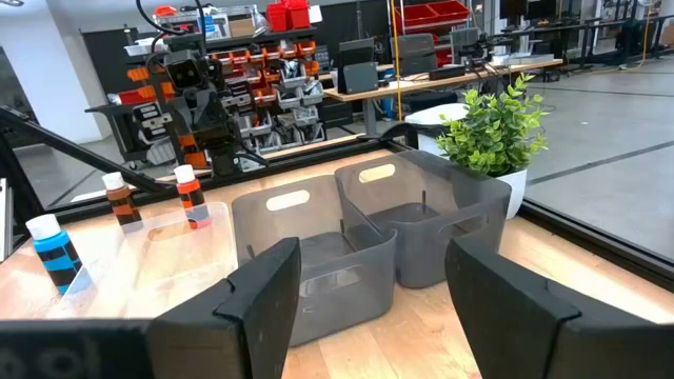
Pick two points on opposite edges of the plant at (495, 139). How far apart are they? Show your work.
True size ≈ 10.0 cm
Edge pixels: (483, 95), (505, 174)
Apparent size = √((505 − 483)² + (174 − 95)²) = 82 px
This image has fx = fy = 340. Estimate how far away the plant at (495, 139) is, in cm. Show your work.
Depth = focal length × true size ÷ apparent size = 340 × 10.0 ÷ 82 = 41.5 cm
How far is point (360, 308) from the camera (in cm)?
31.8
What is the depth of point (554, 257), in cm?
37.0
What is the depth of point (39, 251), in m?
0.412
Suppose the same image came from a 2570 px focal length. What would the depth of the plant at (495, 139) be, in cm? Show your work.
Depth = focal length × true size ÷ apparent size = 2570 × 10.0 ÷ 82 = 313.4 cm
